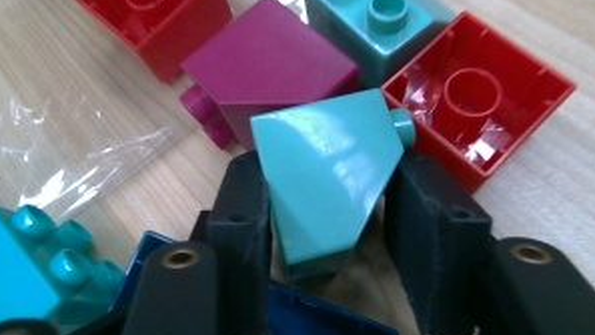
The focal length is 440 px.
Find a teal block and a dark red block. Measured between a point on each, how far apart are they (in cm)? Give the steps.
Teal block: at (331, 143), depth ≈ 8.0 cm
Dark red block: at (267, 67), depth ≈ 10.0 cm
Gap in the image plane ≈ 2.2 cm
Depth gap = 10.0 - 8.0 = 2.0 cm
Distance = √(gap in the image plane² + depth gap²) = √(2.2² + 2.0²) = 3.0 cm
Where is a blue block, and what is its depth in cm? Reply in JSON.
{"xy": [375, 15], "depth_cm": 9.8}
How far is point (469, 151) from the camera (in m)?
0.10
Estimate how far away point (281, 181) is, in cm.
7.8
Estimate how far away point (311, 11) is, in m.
0.12
